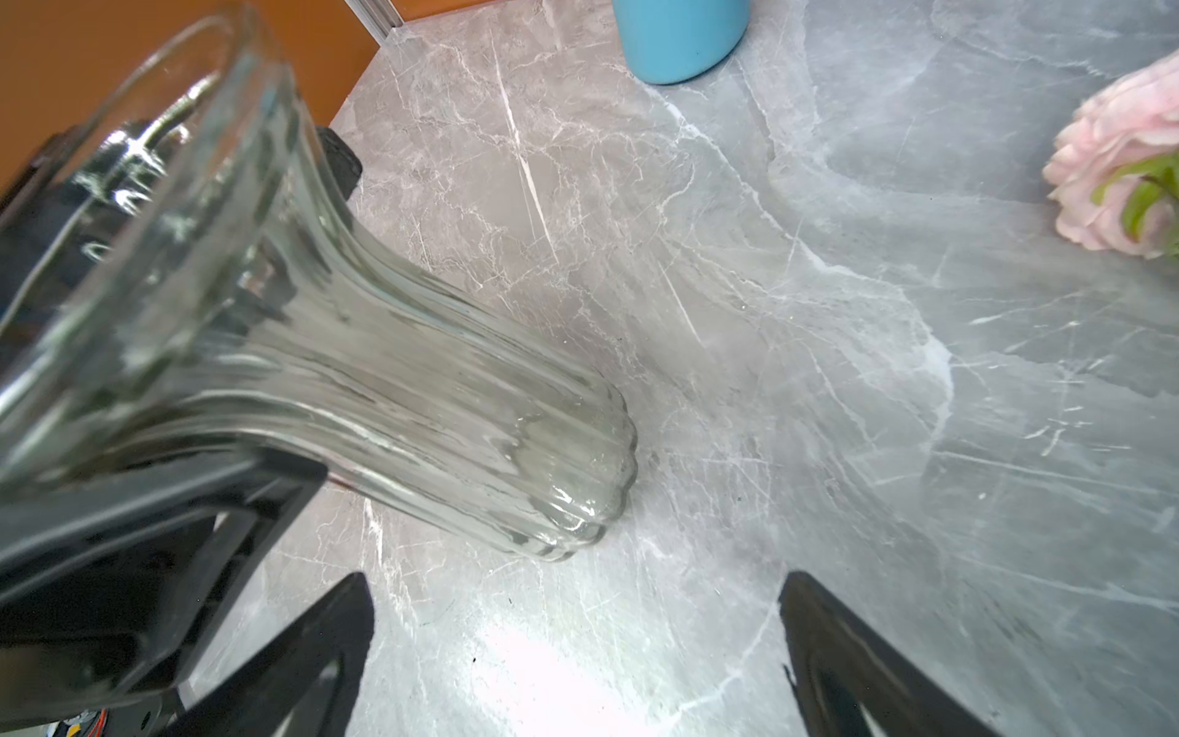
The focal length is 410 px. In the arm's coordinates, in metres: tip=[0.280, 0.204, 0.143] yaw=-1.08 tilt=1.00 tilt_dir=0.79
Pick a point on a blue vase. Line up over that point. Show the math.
Blue vase: pixel (677, 34)
Where the gripper would land: (683, 583)
Error right in the picture ≈ 0.044 m
Error up in the picture ≈ 0.328 m
Picture right, in the arm's axes = (cos(yaw), sin(yaw)) = (cos(-1.08), sin(-1.08)) = (0.471, -0.882)
Picture up, in the arm's axes = (-sin(yaw), cos(yaw)) = (0.882, 0.471)
Move = error right × picture right + error up × picture up = 0.044 × (0.471, -0.882) + 0.328 × (0.882, 0.471) = (0.310, 0.116) m
New position = tip + move = (0.280, 0.204) + (0.310, 0.116) = (0.590, 0.320) m
Length of the move = √(0.310² + 0.116²) = 0.331 m
Lined up already (within 0.02 m)? 0.331 ≥ 0.02, so no
